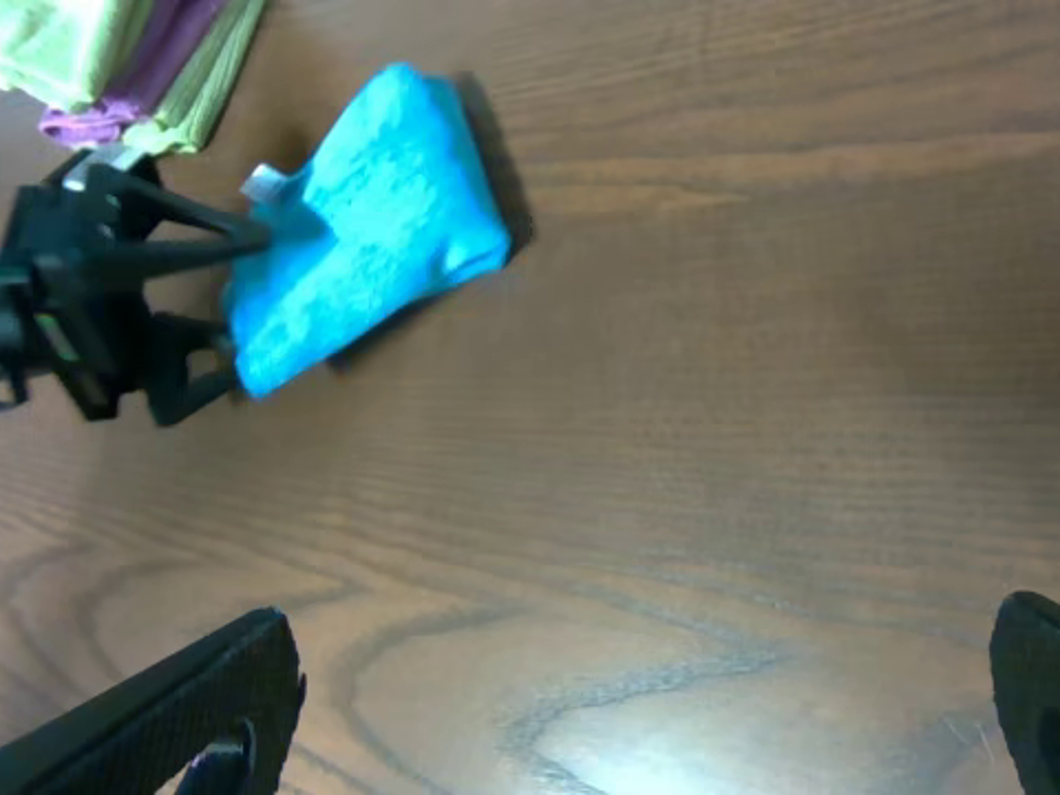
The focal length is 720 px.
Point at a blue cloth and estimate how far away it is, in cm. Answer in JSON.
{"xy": [380, 217], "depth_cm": 34.7}
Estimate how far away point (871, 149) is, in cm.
28.7
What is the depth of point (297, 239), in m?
0.368
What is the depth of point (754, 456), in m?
0.269
